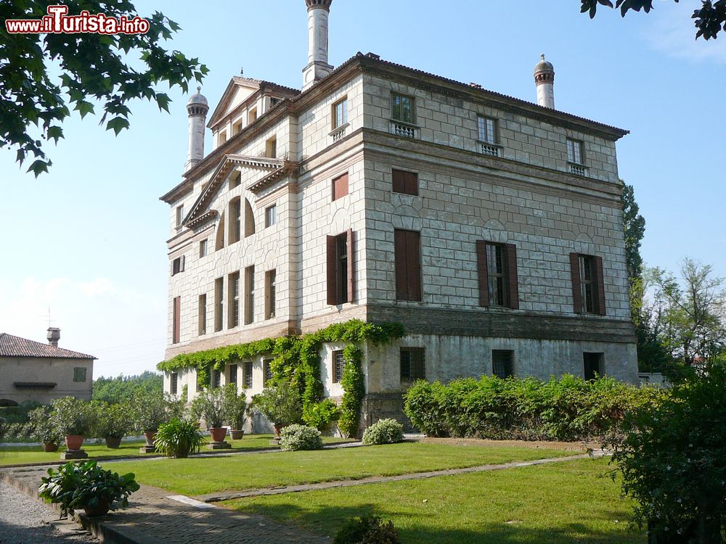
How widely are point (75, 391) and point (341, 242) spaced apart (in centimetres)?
4504

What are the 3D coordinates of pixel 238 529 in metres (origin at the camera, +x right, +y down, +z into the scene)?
(-1.60, 3.32, 8.77)

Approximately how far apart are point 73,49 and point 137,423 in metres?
17.6

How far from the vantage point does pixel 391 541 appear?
6.72 metres

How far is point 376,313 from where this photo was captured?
25438mm

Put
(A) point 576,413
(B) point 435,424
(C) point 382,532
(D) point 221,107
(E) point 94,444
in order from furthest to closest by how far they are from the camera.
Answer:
(D) point 221,107
(E) point 94,444
(B) point 435,424
(A) point 576,413
(C) point 382,532

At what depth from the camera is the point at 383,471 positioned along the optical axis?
45.4 feet

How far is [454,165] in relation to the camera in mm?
28641

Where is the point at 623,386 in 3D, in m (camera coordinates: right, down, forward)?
(6.67, 2.95, 17.48)

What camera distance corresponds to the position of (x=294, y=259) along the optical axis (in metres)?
30.0

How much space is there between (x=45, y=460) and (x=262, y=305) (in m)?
13.5

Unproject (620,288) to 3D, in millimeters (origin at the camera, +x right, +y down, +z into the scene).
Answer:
(12375, 785, 32812)

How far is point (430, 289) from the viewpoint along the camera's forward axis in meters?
26.9

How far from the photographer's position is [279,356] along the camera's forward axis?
29.6 m

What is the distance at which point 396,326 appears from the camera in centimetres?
2550

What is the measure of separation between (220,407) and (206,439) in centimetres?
233

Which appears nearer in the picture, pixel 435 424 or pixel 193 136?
pixel 435 424

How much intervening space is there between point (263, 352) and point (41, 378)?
39.1 meters

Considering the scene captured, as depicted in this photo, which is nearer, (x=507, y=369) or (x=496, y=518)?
(x=496, y=518)

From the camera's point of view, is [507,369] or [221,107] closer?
[507,369]

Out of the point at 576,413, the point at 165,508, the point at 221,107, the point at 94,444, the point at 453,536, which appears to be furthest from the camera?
the point at 221,107

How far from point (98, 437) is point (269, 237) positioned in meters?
11.8

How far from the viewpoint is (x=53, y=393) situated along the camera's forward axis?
61.6 m
